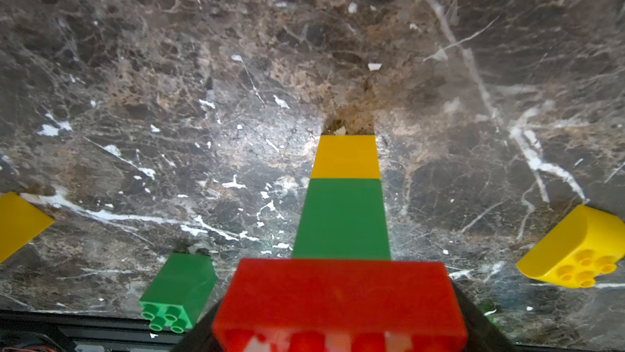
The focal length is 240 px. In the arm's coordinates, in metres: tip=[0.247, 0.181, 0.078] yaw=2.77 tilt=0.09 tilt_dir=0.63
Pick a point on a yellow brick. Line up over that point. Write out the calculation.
Yellow brick: pixel (346, 154)
Where the gripper would land: (351, 178)
Error right in the picture ≈ -0.002 m
Error up in the picture ≈ 0.029 m
Picture right, in the arm's axes = (cos(yaw), sin(yaw)) = (cos(2.77), sin(2.77)) = (-0.932, 0.363)
Picture up, in the arm's axes = (-sin(yaw), cos(yaw)) = (-0.363, -0.932)
Move = error right × picture right + error up × picture up = -0.002 × (-0.932, 0.363) + 0.029 × (-0.363, -0.932) = (-0.009, -0.028) m
Goal = tip + move = (0.247, 0.181) + (-0.009, -0.028) = (0.238, 0.153) m
Distance to move = √((-0.009)² + (-0.028)²) = 0.029 m
Lined up to begin with (within 0.02 m)? 0.029 ≥ 0.02, so no
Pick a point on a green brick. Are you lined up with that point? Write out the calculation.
Green brick: pixel (341, 231)
Where the gripper would land: (351, 178)
Error right in the picture ≈ -0.002 m
Error up in the picture ≈ 0.027 m, after correcting for the viewing angle (in raw pixels, the point is below the landing spot)
Picture right, in the arm's axes = (cos(yaw), sin(yaw)) = (cos(2.77), sin(2.77)) = (-0.932, 0.363)
Picture up, in the arm's axes = (-sin(yaw), cos(yaw)) = (-0.363, -0.932)
Move = error right × picture right + error up × picture up = -0.002 × (-0.932, 0.363) + 0.027 × (-0.363, -0.932) = (-0.008, -0.026) m
Goal = tip + move = (0.247, 0.181) + (-0.008, -0.026) = (0.239, 0.155) m
Distance to move = √((-0.008)² + (-0.026)²) = 0.027 m
Lined up (within 0.02 m)? 0.027 ≥ 0.02, so no
